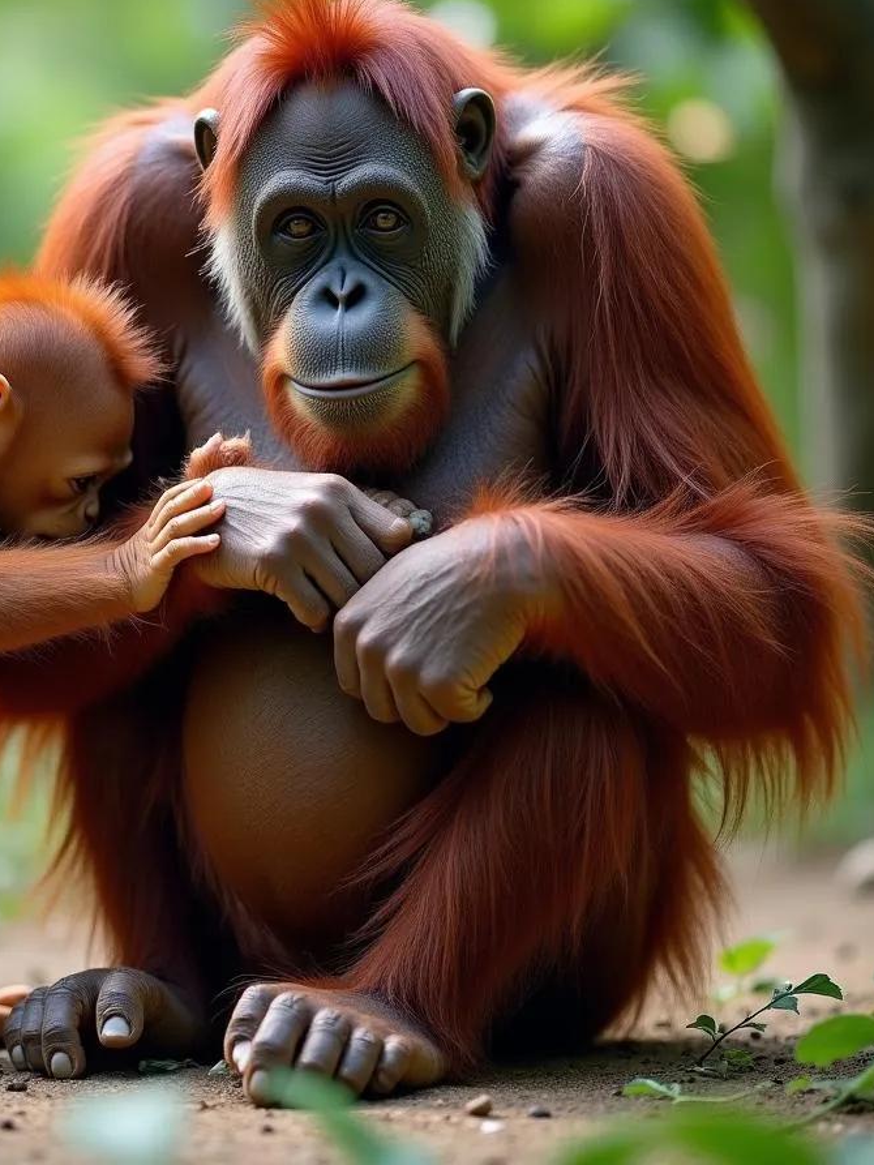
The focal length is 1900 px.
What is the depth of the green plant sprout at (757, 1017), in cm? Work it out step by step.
Edge pixels: (696, 1063), (843, 993)
Real span: about 34.0 cm
Apparent span = sqrt((843 - 696)^2 + (1063 - 993)^2) = 163 px
Depth = focal length * real span / apparent span = 1900 * 34.0 / 163 = 396.3 cm
